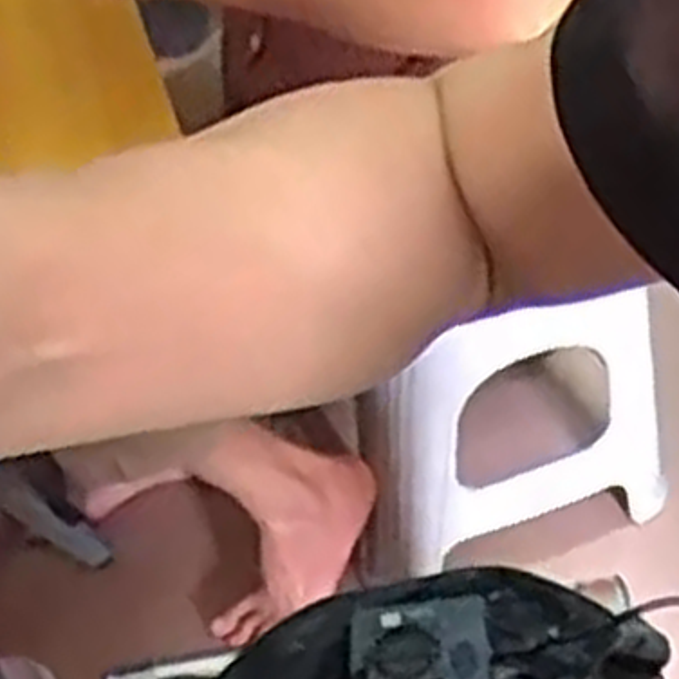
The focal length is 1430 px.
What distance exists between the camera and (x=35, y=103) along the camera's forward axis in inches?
44.02

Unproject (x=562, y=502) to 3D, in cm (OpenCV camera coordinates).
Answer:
(19.2, 14.1, 122.4)

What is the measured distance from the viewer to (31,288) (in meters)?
0.275

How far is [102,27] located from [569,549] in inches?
22.57

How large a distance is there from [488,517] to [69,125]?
45.3 cm

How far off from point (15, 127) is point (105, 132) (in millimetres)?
71

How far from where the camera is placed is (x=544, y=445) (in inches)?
47.26

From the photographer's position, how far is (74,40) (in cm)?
110.7

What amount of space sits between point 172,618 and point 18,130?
399 mm

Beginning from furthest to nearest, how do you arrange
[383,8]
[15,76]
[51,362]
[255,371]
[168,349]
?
1. [15,76]
2. [383,8]
3. [255,371]
4. [168,349]
5. [51,362]

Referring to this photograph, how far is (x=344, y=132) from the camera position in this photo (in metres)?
0.374

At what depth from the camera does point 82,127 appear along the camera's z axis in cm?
113.9

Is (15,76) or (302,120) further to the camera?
(15,76)

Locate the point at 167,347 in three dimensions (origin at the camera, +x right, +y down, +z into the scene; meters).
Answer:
(-0.037, 0.002, 0.318)

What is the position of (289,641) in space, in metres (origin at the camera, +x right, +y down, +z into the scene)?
(-0.029, 0.173, 0.820)

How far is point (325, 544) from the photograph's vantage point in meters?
1.169

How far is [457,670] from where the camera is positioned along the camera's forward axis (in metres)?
0.762

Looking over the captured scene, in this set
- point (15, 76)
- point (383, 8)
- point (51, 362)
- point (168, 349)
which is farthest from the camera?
point (15, 76)

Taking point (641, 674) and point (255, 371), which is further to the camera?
point (641, 674)

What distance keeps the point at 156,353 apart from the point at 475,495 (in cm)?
89.4

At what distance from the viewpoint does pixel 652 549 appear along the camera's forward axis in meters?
1.254

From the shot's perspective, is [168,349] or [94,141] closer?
[168,349]

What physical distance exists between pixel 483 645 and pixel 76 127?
55.9 centimetres
